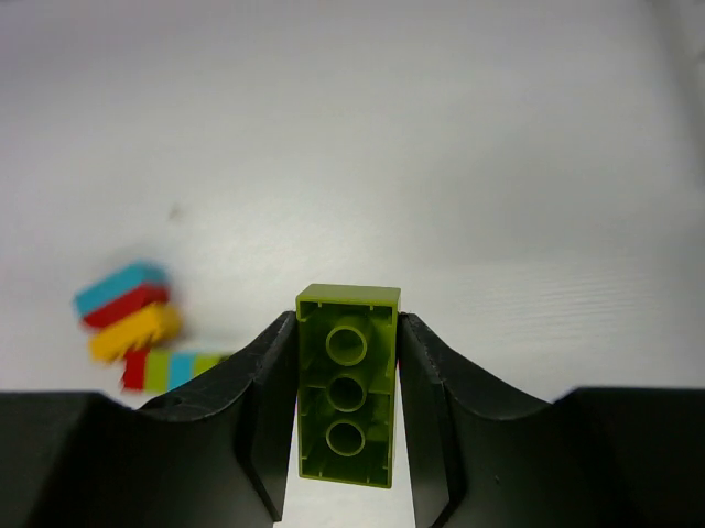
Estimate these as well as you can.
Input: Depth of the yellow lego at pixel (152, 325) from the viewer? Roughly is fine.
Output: ~320 millimeters
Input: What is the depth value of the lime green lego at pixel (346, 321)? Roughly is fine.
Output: ~132 millimeters
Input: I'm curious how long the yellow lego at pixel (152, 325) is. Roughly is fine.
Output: ~68 millimeters
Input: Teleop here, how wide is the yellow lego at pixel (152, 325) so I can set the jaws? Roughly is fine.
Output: ~26 millimeters
